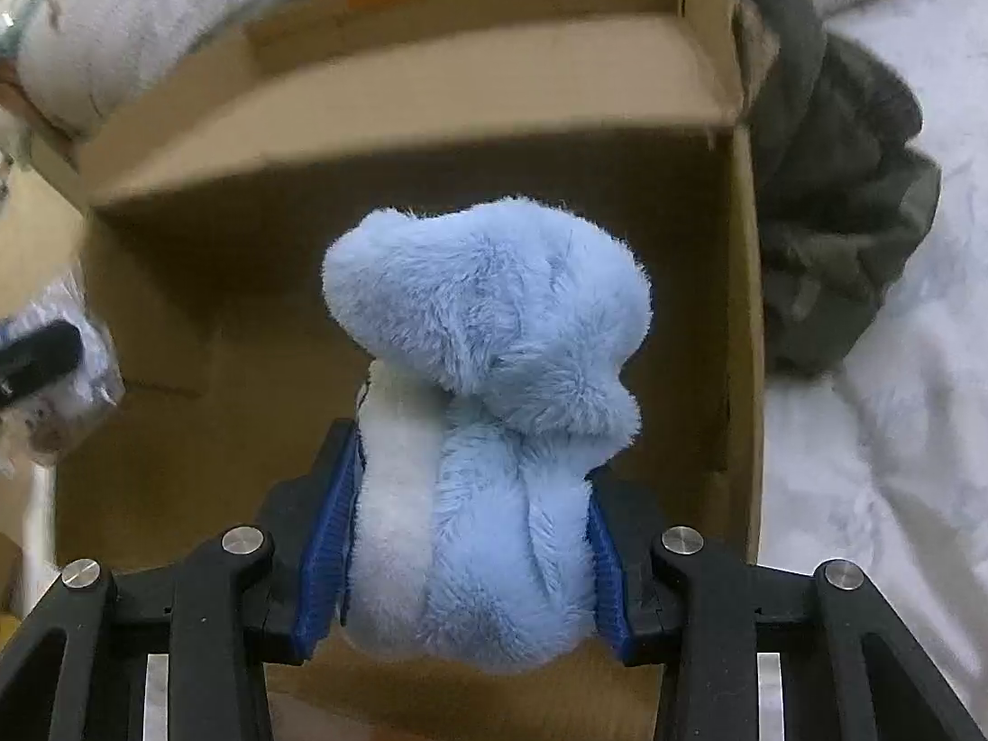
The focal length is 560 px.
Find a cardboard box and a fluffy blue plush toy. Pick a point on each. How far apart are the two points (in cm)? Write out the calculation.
Cardboard box: pixel (582, 80), depth ≈ 18.8 cm
Fluffy blue plush toy: pixel (502, 320), depth ≈ 9.9 cm
Gap in the image plane ≈ 9.0 cm
Depth gap = 18.8 - 9.9 = 8.9 cm
Distance = √(gap in the image plane² + depth gap²) = √(9.0² + 8.9²) = 12.7 cm
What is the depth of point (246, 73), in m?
0.345
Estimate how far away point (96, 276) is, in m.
0.233
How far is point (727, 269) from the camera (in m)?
0.161
